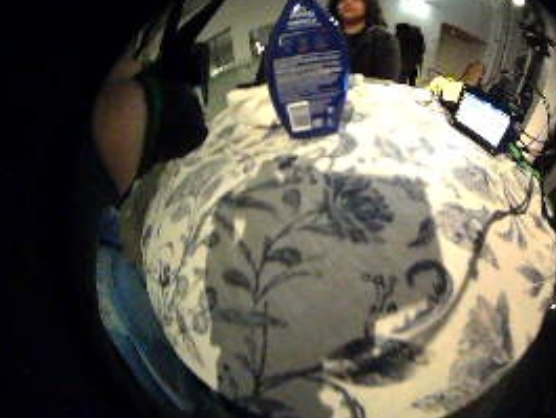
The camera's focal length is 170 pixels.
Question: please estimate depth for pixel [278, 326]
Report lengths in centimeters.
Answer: 10.4

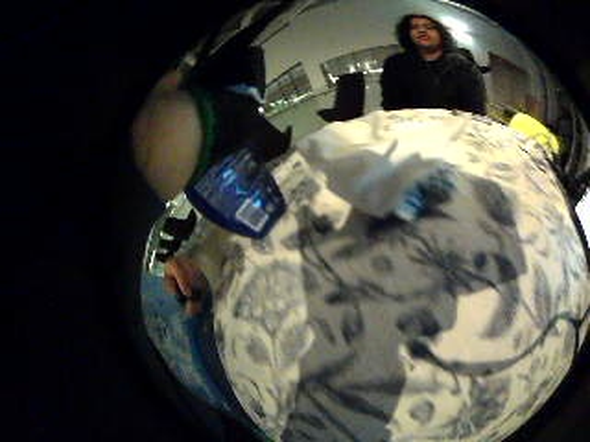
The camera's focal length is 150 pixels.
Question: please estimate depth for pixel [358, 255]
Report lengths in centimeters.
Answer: 14.0

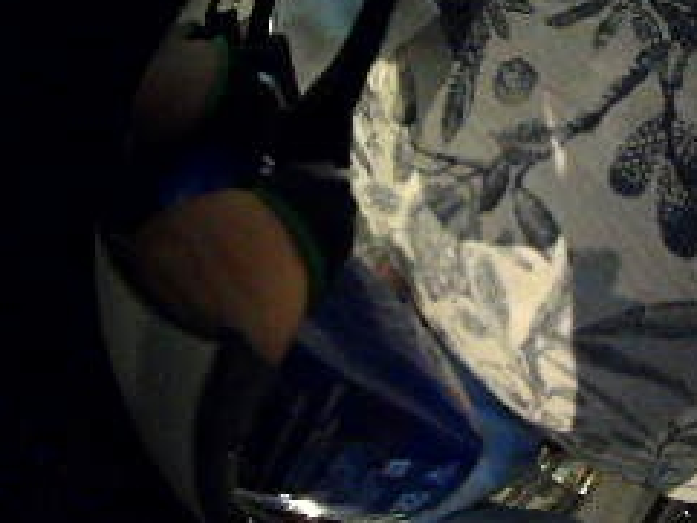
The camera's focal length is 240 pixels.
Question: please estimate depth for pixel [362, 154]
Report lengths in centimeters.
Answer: 26.1

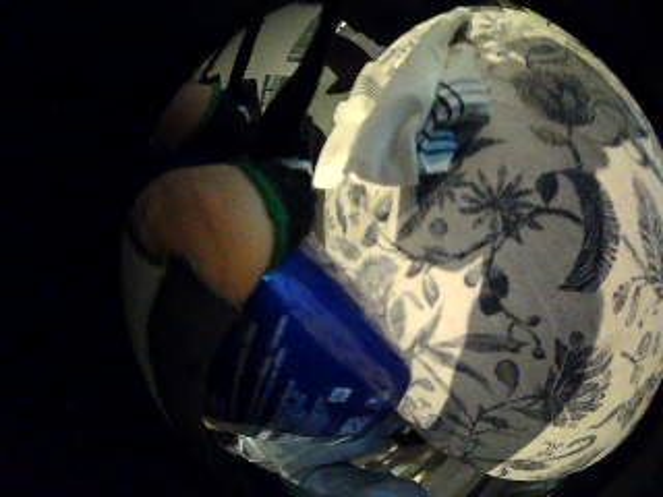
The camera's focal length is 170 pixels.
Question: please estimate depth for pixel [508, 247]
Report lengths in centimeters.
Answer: 9.7

